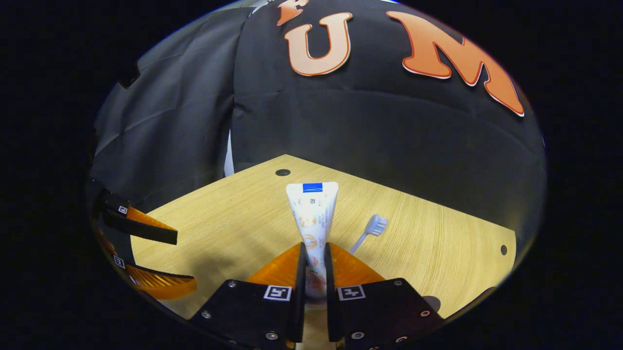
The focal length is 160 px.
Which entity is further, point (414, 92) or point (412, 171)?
point (412, 171)

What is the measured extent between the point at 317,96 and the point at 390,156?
0.329 meters

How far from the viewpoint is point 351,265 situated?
3.95 inches

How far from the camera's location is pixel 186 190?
65.0cm

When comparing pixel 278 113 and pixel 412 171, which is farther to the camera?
pixel 278 113

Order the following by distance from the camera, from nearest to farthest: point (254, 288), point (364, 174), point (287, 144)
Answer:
point (254, 288) → point (364, 174) → point (287, 144)

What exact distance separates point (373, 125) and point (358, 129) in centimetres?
5.2

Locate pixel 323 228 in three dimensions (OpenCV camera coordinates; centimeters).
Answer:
(1.0, 4.8, 12.8)

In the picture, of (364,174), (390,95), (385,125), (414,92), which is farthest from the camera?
(364,174)

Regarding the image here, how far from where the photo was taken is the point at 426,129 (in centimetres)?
30.7

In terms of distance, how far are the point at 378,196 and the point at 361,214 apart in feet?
0.373

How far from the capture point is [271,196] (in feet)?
1.548

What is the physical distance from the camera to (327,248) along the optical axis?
0.133m

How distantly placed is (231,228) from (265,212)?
0.349 feet

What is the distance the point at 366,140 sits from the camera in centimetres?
45.6

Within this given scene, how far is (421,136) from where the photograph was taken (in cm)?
32.9

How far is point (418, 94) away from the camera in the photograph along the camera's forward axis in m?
0.264

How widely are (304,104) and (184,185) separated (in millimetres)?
759

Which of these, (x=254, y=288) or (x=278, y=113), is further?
(x=278, y=113)

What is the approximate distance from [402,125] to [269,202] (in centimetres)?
45.1

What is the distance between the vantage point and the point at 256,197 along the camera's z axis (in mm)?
467

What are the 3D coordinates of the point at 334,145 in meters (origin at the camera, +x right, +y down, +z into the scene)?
(0.080, -0.139, 0.548)

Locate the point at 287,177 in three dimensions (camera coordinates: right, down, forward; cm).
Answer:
(-9.3, -0.8, 58.3)
